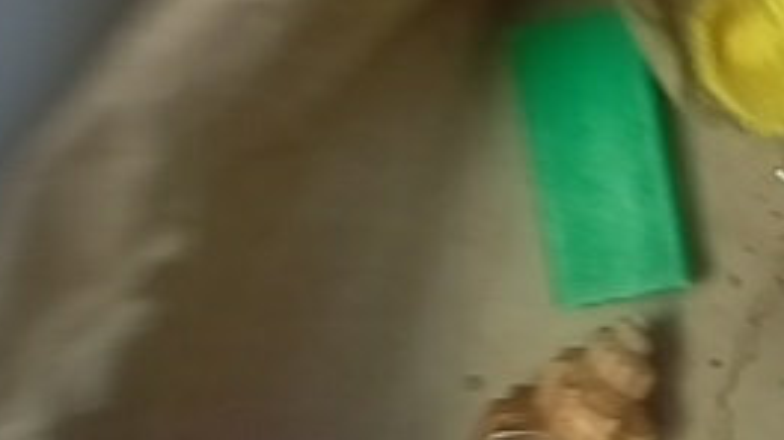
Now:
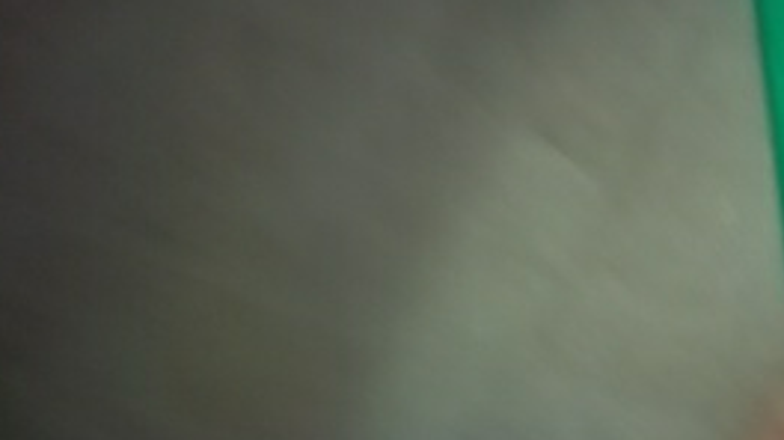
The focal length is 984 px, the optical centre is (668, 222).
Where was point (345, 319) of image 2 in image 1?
[388, 329]
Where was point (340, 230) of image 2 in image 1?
[379, 293]
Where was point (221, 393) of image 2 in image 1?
[344, 367]
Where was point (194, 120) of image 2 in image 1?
[315, 265]
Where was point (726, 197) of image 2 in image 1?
[539, 259]
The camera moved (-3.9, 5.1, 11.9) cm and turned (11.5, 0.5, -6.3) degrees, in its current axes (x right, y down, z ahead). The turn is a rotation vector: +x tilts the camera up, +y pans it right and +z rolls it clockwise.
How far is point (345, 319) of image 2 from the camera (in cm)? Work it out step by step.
In image 1: (388, 329)
Lens distortion: small
With the camera's turn undone = (388, 329) rotated by (-11.5, -0.5, 6.3) degrees = (346, 502)
Disparity in y = 502 − 319 = 183 px
Pixels from centre = 502 − 222 = 280 px
Depth = (focal length × move down − pixels from centre × move ahead) ÷ disparity = (984 × 5.1 − 280 × 11.9) ÷ 183 = (5018.4 − 3332) ÷ 183 = 1686.4 ÷ 183 = 9.2 cm
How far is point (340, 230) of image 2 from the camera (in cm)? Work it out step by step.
In image 1: (379, 293)
Lens distortion: small
With the camera's turn undone = (379, 293) rotated by (-11.5, -0.5, 6.3) degrees = (343, 463)
Disparity in y = 463 − 230 = 233 px
Pixels from centre = 463 − 222 = 241 px
Depth = (focal length × move down − pixels from centre × move ahead) ÷ disparity = (984 × 5.1 − 241 × 11.9) ÷ 233 = (5018.4 − 2867.9) ÷ 233 = 2150.5 ÷ 233 = 9.2 cm
